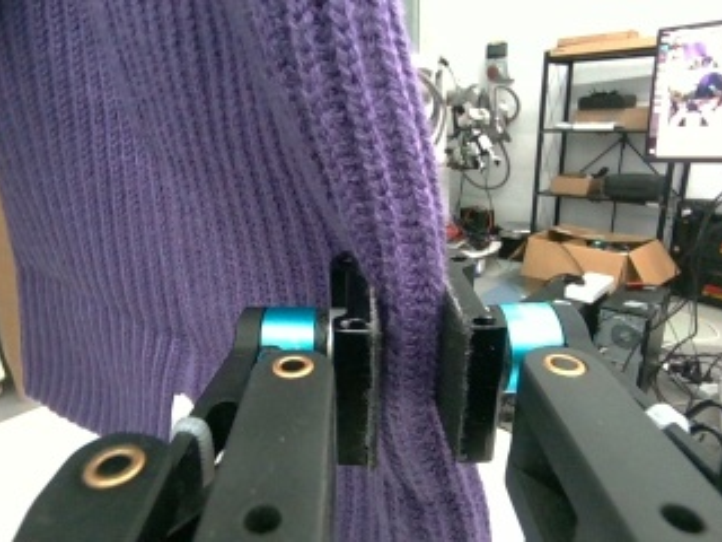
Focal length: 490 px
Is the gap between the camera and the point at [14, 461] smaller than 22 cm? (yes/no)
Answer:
no
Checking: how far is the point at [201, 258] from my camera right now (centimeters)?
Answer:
roughly 12.8 cm
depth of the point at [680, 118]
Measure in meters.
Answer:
roughly 1.391 m
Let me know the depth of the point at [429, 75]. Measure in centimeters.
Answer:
roughly 281.7 cm
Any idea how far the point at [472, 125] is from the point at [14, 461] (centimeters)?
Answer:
roughly 283.6 cm
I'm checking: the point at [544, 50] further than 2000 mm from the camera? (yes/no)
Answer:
yes
